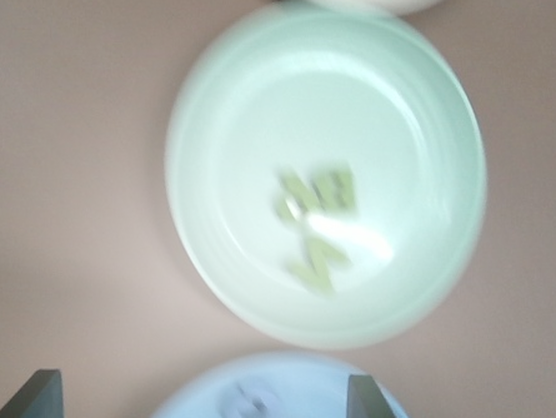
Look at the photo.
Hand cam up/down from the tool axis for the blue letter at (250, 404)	Down
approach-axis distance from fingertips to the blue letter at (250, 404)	12.7 cm
